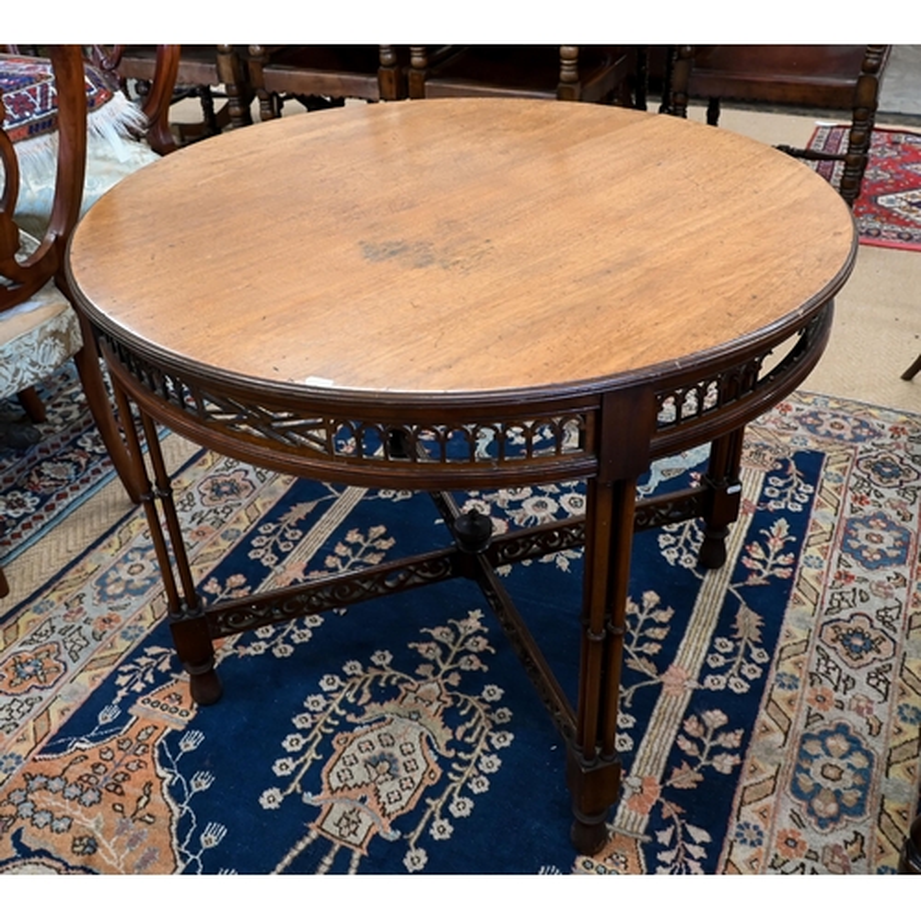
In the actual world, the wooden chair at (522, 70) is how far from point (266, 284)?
2.04 metres.
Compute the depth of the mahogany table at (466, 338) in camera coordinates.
1.61 metres.
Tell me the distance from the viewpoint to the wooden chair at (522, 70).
3.59 metres.
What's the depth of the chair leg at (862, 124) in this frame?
3.57 metres.
